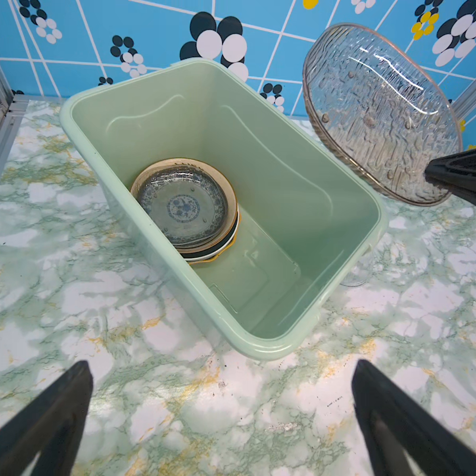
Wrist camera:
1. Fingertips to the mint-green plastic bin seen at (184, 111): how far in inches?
16.9 inches.
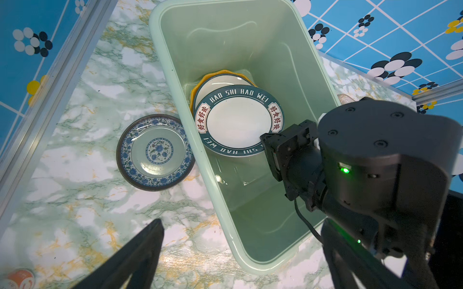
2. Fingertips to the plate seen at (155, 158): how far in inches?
12.4 inches.
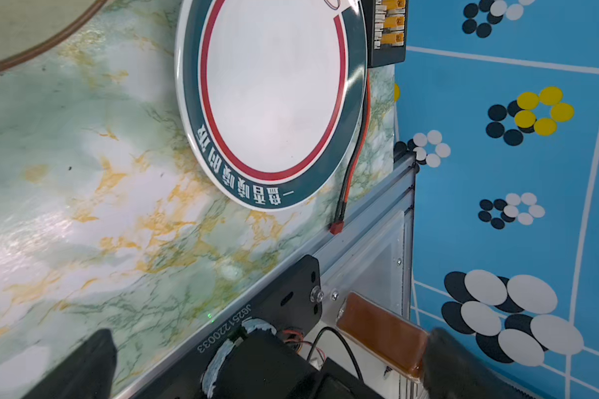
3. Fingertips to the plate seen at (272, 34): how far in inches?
7.3 inches.
